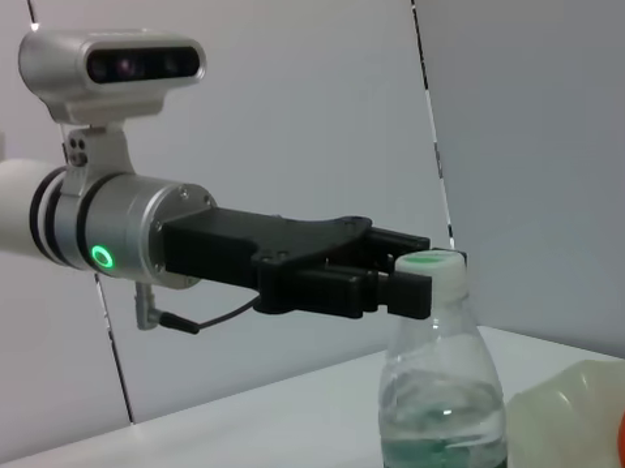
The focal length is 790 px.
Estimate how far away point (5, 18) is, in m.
0.720
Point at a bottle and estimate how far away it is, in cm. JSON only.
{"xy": [441, 399], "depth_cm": 35.0}
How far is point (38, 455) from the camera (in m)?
0.747
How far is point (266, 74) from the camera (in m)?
0.836
